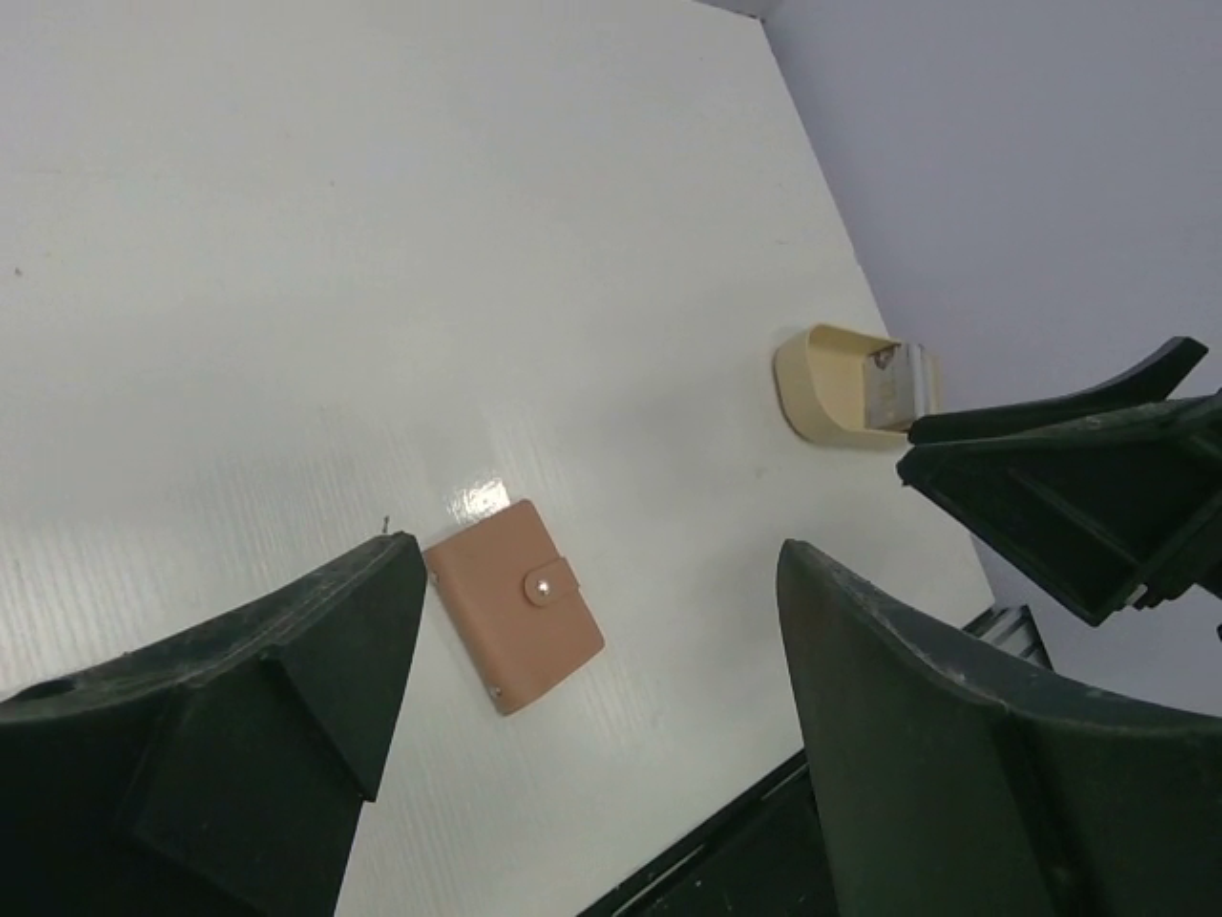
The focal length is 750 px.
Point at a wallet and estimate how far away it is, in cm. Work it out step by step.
Pixel: (510, 593)
Opposite edges: (476, 525), (557, 684)
Size in pixels = sqrt((557 - 476)^2 + (684 - 525)^2) = 178 px
Actual size ≈ 10.3 cm
Depth = focal length * actual size / size in pixels = 750 * 10.3 / 178 = 43.4 cm
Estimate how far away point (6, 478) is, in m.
0.33
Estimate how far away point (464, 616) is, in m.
0.42
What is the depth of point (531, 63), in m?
0.60
